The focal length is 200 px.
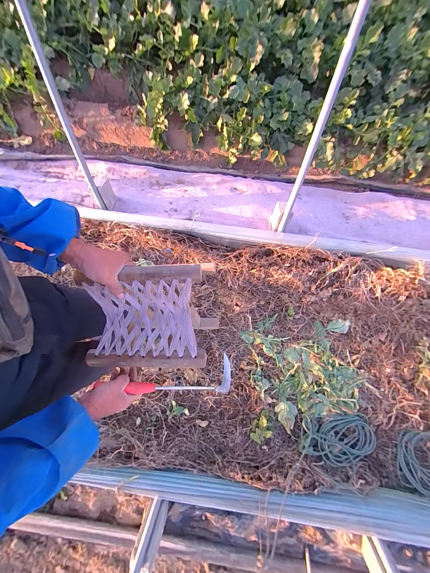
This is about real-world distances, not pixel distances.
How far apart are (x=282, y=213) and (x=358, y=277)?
612mm

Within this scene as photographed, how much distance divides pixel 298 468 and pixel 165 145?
82.81 inches

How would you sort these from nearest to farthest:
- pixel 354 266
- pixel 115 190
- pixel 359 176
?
pixel 354 266
pixel 115 190
pixel 359 176

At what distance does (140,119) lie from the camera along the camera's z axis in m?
1.420

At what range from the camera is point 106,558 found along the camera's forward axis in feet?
3.027

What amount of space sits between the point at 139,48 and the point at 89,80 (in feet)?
1.495

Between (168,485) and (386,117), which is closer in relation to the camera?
(168,485)

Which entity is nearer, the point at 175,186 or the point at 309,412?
the point at 309,412

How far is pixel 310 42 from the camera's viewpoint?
1255 millimetres

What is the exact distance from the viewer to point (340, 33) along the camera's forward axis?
1356 mm

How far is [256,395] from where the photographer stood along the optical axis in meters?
1.087

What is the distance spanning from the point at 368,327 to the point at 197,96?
177.1 cm

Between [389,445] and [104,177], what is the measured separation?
2.266 meters

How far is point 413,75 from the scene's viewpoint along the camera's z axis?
135.3 centimetres

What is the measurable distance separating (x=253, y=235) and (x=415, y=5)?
1958 mm

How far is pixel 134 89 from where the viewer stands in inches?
58.85

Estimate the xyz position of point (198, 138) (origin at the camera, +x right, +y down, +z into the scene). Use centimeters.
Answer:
(-12.0, -104.5, 141.8)

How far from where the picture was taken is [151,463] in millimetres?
950

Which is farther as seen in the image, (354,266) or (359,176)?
(359,176)

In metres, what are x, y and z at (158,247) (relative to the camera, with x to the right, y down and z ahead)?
(-0.336, -0.232, 1.198)

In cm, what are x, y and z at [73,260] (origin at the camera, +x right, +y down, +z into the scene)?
(-27.1, -5.0, 38.5)

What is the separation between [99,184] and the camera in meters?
1.086

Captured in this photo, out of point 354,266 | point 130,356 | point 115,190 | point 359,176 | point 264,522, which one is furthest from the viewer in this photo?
point 359,176
